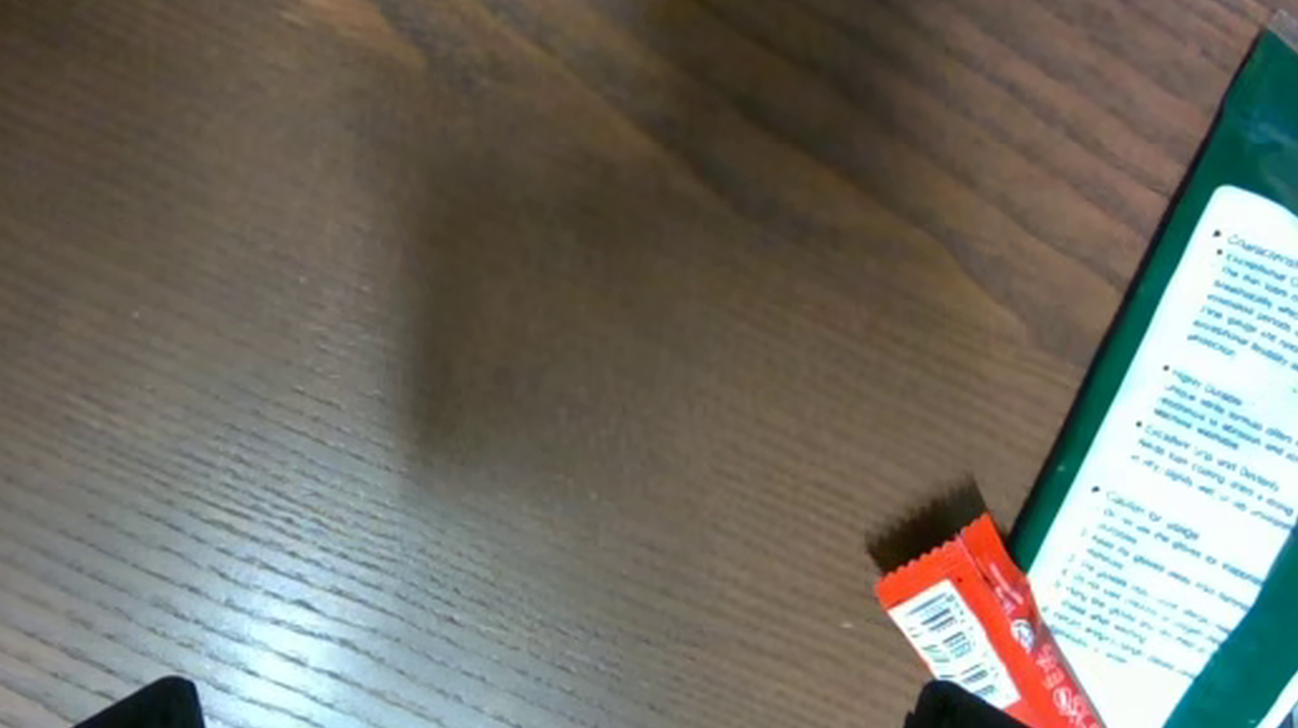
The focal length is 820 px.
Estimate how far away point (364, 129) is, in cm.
18.8
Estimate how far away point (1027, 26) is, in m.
0.195
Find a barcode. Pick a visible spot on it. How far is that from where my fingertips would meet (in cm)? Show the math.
Where the fingertips would meet: at (540, 726), depth ≈ 9.5 cm
Barcode: at (941, 628), depth ≈ 19.2 cm
Ahead = object depth - fingertip depth = 19.2 - 9.5 = 9.7 cm
Right of the fingertips ≈ 9.4 cm
Down from the fingertips ≈ 1.1 cm
Distance = sqrt(ahead^2 + right^2 + down^2) = sqrt(9.7^2 + 9.4^2 + 1.1^2) = 13.6 cm
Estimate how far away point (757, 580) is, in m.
0.204
